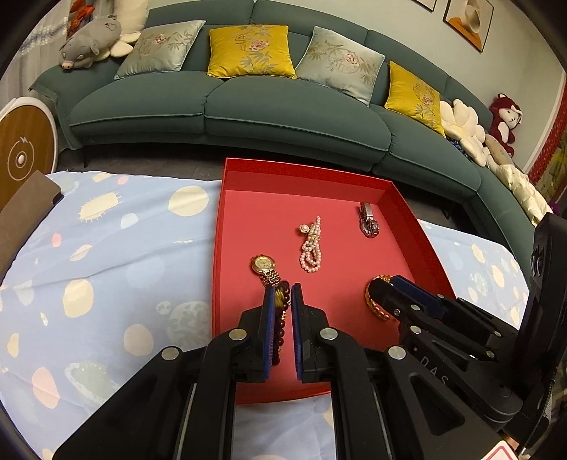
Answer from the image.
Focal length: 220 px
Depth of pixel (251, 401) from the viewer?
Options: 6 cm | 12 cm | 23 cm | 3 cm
12 cm
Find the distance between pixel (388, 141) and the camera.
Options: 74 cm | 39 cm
74 cm
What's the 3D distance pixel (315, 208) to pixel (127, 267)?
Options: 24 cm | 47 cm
24 cm
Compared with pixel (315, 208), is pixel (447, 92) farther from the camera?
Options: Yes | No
Yes
